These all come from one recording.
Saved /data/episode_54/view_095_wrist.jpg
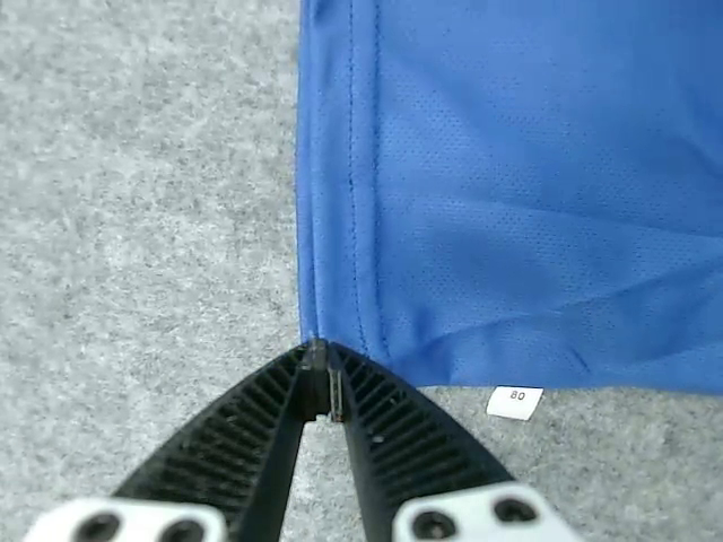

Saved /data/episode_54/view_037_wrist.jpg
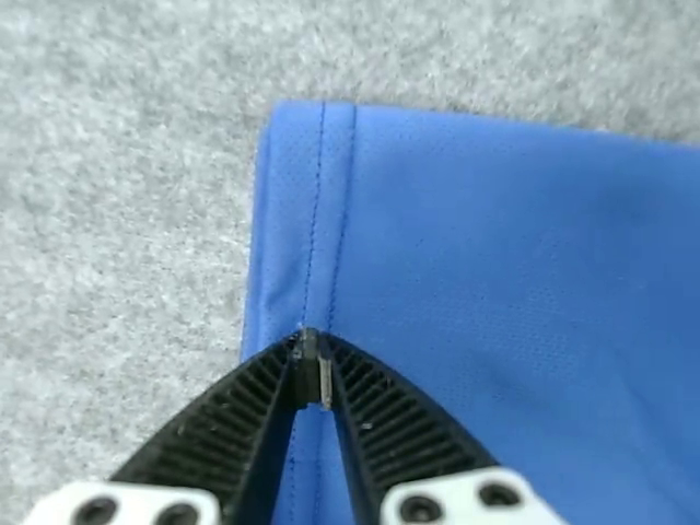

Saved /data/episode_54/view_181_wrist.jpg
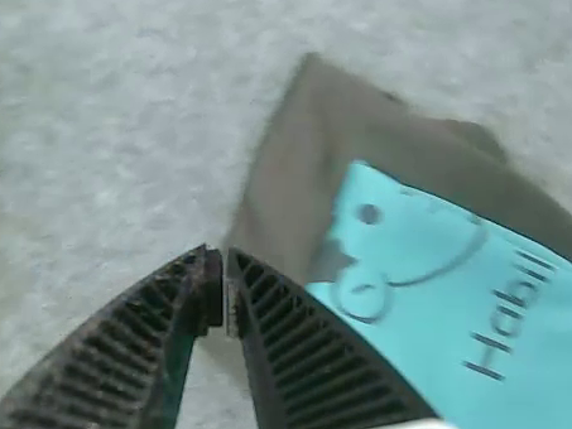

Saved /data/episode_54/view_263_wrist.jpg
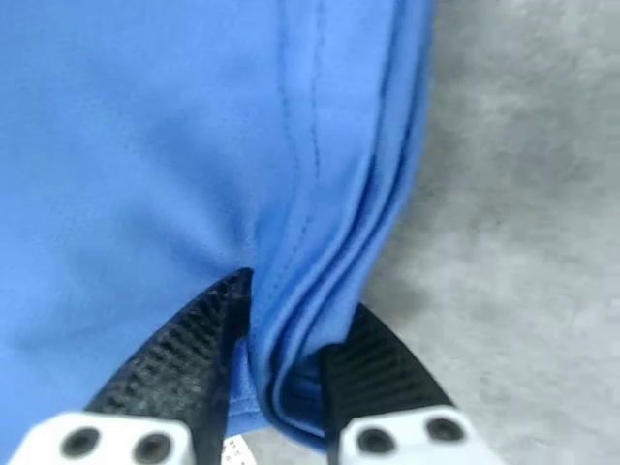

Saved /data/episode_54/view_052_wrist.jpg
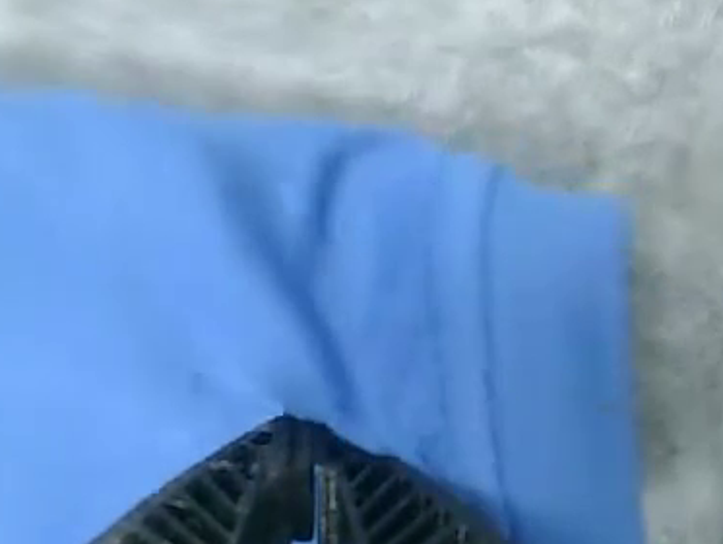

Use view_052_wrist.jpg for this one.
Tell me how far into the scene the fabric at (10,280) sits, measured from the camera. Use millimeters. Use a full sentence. The fabric at (10,280) has a depth from the camera of 124 millimetres.
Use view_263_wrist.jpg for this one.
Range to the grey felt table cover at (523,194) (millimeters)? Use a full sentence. From the lens, the grey felt table cover at (523,194) is about 108 millimetres away.
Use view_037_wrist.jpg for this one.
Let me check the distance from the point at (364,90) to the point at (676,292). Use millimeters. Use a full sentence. Measured in 3D, the distance from the point at (364,90) to the point at (676,292) is 93 millimetres.
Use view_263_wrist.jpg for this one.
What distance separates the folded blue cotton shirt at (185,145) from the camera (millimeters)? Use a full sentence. The folded blue cotton shirt at (185,145) has a depth from the camera of 109 millimetres.
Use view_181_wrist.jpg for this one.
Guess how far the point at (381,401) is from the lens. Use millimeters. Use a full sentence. The point at (381,401) has a depth from the camera of 90 millimetres.
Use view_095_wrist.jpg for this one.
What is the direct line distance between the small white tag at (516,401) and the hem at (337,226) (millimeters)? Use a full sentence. A string stretched from the small white tag at (516,401) to the hem at (337,226) would measure 81 millimetres.
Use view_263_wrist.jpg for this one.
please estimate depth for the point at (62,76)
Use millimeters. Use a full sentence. The point at (62,76) sits 100 millimetres from the camera.
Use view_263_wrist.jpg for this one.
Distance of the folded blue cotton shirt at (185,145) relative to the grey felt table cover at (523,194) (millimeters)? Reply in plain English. Straight-line distance, the grey felt table cover at (523,194) to the folded blue cotton shirt at (185,145): 84 millimetres.
